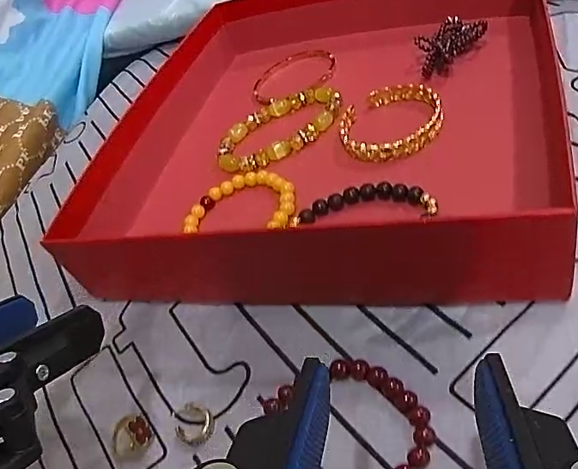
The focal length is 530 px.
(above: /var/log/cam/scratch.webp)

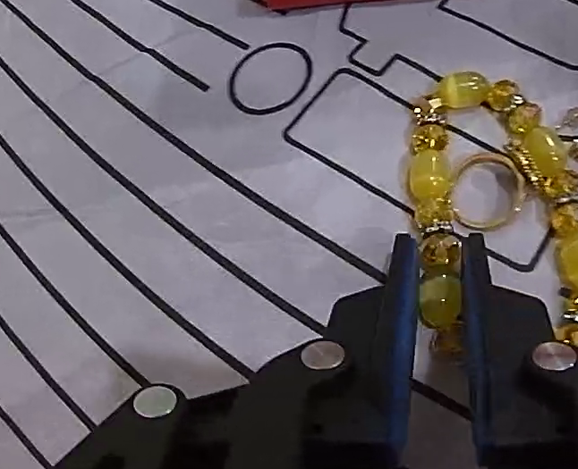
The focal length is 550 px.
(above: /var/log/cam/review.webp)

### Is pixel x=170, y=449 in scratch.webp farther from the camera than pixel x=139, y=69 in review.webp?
Yep

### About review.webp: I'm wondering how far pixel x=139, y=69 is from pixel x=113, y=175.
38 millimeters

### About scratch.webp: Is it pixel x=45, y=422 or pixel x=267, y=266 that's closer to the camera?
Pixel x=267, y=266

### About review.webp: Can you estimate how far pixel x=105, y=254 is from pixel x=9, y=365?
44 millimeters

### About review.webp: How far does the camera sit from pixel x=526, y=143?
133 millimeters

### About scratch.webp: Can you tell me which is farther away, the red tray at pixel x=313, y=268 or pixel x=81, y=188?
Pixel x=81, y=188

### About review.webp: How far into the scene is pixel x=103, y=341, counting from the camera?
136 millimeters

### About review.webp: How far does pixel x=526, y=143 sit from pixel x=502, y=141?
7 millimeters

